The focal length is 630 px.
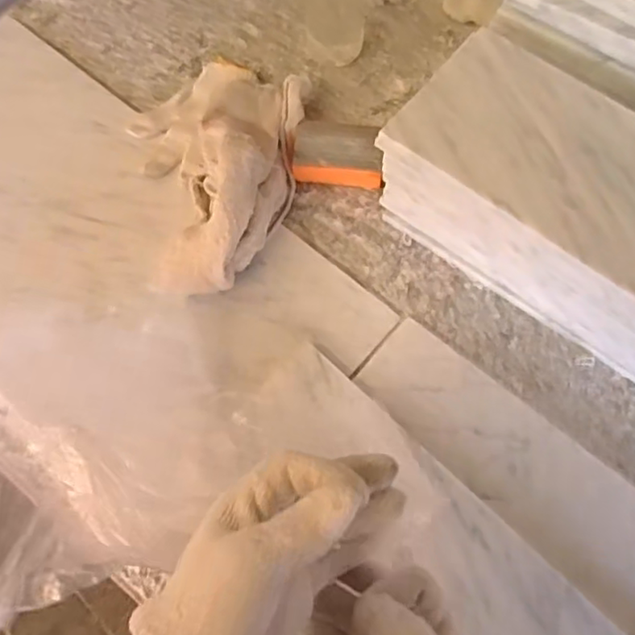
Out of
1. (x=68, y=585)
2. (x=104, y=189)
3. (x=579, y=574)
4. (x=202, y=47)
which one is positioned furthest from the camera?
(x=202, y=47)

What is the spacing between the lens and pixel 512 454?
0.554 metres

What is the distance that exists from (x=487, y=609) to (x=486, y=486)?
9.9 cm

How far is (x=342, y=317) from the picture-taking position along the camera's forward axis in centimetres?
59.9

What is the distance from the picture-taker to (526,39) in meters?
0.583

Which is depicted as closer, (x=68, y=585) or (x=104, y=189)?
(x=68, y=585)

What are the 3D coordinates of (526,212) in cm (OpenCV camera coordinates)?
(16.3, -8.2, 48.7)

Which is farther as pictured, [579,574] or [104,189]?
[104,189]

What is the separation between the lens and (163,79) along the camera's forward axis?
0.729m

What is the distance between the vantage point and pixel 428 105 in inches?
20.47

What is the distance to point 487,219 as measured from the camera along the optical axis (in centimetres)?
51.5

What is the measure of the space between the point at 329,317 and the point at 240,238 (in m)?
0.112

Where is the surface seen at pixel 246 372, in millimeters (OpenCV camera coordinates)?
(-64, 50, 570)

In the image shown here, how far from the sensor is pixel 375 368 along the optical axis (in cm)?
58.2

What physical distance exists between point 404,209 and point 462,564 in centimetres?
32.0

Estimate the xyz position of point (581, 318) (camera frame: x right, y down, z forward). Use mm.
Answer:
(234, 1, 556)

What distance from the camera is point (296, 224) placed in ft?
2.142

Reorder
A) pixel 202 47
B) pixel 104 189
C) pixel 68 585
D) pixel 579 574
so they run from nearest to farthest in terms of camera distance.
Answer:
pixel 68 585 < pixel 579 574 < pixel 104 189 < pixel 202 47

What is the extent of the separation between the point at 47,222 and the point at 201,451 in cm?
30.4

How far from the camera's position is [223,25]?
0.760m

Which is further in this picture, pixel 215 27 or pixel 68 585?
pixel 215 27

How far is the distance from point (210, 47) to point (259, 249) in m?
0.306

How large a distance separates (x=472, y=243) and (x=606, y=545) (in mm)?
280
